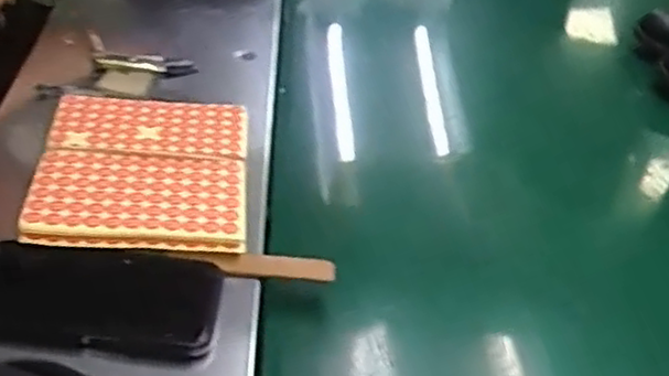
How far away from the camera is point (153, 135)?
64.7 centimetres

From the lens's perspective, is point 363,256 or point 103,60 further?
point 363,256

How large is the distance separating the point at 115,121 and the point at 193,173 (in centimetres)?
9.2

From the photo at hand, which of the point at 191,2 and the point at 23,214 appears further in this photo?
the point at 191,2

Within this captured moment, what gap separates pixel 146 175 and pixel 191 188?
3.8cm

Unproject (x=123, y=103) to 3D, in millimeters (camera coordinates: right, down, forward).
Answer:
(-182, -74, 678)

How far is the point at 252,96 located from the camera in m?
0.84

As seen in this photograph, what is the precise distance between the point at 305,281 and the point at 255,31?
61.4 centimetres

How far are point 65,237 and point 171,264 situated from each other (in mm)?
77

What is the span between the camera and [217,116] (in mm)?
670

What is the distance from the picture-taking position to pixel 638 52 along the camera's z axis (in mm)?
1035

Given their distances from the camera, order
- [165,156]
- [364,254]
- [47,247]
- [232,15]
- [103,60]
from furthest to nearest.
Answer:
[364,254], [232,15], [103,60], [165,156], [47,247]

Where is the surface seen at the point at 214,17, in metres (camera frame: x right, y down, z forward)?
(-0.171, -0.243, 1.128)

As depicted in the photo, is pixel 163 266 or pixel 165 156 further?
pixel 165 156

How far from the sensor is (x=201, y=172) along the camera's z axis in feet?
2.03

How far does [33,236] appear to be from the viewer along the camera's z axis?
54.6 centimetres

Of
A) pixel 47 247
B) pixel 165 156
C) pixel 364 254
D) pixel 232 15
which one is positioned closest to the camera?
pixel 47 247

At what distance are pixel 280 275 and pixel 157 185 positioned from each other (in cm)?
12.3

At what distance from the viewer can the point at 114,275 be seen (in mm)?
561

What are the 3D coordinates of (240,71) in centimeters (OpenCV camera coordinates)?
(-9.8, -12.2, 82.7)

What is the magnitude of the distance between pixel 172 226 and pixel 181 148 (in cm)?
8.9

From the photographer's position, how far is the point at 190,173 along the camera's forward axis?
0.62m

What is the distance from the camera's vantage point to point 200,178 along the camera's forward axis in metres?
0.62
